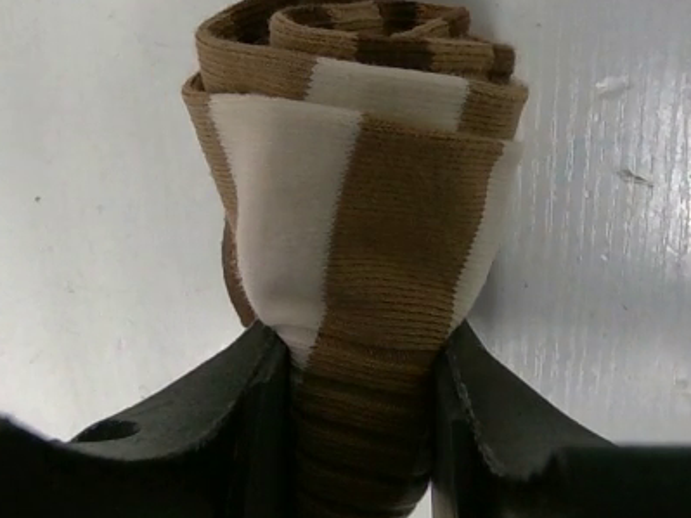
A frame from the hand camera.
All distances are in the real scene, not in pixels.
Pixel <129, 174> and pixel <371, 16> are 0.083 meters apart.
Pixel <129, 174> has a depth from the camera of 0.166 meters.
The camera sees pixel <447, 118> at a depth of 0.093 meters.
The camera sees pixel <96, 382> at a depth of 0.190 meters.
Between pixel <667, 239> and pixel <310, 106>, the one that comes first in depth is pixel <310, 106>.
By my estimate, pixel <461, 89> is 0.092 meters from the camera.
